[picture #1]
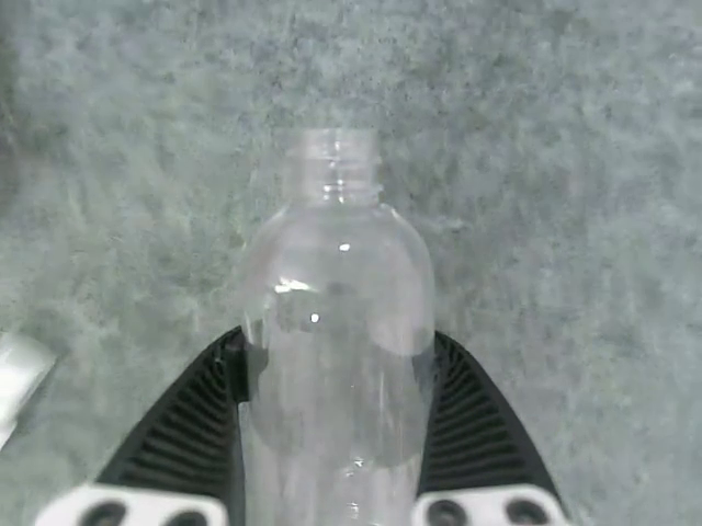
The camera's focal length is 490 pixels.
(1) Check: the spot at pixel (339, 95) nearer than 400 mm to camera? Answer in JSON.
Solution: {"answer": true}
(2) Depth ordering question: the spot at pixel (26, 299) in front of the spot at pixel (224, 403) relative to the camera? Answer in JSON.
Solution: {"answer": false}
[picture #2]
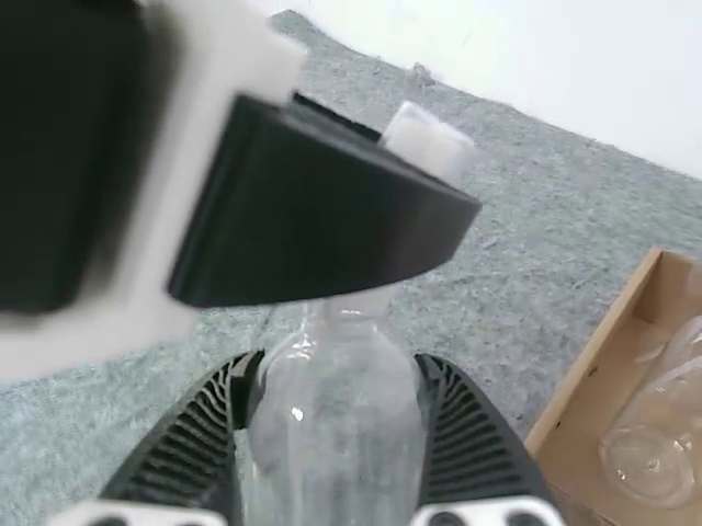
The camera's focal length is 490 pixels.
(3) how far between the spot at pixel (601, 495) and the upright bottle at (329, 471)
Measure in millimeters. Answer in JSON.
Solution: {"answer_mm": 160}
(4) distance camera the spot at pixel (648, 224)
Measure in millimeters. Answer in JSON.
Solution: {"answer_mm": 321}
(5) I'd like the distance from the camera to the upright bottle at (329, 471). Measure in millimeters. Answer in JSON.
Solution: {"answer_mm": 116}
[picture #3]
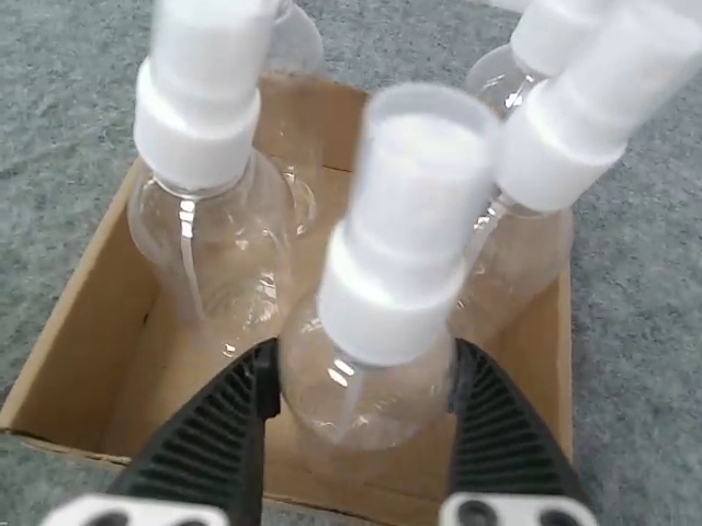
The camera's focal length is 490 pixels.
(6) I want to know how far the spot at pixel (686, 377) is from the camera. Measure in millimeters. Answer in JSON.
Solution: {"answer_mm": 203}
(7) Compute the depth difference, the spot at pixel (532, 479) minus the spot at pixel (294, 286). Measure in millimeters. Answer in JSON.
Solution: {"answer_mm": -136}
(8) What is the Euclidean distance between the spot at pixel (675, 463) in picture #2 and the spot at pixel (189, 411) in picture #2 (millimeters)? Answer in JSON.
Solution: {"answer_mm": 227}
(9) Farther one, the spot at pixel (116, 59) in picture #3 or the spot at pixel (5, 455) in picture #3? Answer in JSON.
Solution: {"answer": "spot at pixel (116, 59) in picture #3"}
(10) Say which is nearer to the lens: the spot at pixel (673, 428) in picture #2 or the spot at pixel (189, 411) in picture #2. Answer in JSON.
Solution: {"answer": "spot at pixel (189, 411) in picture #2"}
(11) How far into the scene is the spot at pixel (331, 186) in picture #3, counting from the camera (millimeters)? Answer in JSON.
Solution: {"answer_mm": 247}
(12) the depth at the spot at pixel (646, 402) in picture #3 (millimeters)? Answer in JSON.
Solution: {"answer_mm": 196}
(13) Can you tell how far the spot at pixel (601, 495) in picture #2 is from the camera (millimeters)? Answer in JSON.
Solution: {"answer_mm": 217}
